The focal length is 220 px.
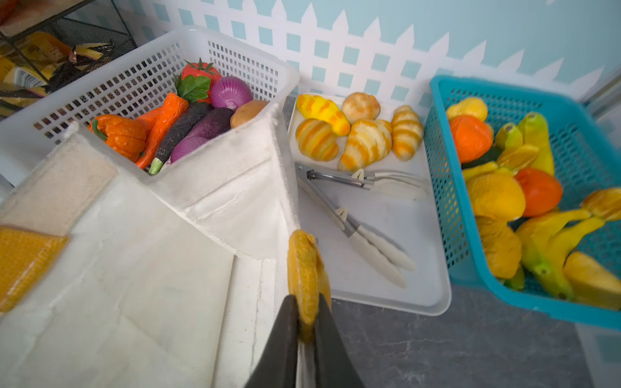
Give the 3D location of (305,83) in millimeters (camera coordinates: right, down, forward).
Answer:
(1, -224, 509)

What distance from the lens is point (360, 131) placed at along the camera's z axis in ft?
1.286

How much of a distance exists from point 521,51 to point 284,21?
41.5cm

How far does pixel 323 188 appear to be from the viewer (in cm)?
37.2

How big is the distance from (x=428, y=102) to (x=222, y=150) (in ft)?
1.542

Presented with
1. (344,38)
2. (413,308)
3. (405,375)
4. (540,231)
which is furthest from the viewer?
(344,38)

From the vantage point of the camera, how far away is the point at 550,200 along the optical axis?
32.7 centimetres

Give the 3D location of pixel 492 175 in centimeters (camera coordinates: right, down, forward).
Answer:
(25.4, -1.3, 29.5)

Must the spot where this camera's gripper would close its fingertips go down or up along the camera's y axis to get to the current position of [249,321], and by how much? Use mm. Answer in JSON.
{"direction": "down", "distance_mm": 95}

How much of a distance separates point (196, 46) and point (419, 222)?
51.2cm

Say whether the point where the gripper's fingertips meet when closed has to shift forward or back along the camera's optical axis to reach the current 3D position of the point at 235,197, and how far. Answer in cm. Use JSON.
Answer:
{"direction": "forward", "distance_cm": 8.8}

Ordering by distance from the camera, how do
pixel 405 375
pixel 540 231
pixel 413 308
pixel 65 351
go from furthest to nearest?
pixel 540 231 > pixel 413 308 > pixel 405 375 > pixel 65 351

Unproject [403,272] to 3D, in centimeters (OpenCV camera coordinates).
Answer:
(14.1, 11.7, 31.4)

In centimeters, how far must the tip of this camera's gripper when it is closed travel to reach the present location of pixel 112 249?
14.8

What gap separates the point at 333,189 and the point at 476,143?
22.4 centimetres

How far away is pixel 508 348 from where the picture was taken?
10.99 inches

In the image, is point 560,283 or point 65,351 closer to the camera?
point 65,351

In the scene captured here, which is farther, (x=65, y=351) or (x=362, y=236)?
(x=362, y=236)

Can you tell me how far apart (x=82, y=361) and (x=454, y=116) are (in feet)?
1.722

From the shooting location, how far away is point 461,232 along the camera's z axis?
10.80 inches

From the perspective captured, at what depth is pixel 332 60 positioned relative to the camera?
45.4 centimetres

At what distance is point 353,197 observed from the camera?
1.210ft

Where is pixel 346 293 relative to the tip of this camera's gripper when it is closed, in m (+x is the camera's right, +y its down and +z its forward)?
(0.057, 0.087, 0.200)

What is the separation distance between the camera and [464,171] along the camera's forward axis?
34.1 cm

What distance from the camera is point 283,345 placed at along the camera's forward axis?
0.214 feet

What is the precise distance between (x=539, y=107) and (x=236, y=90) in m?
0.555
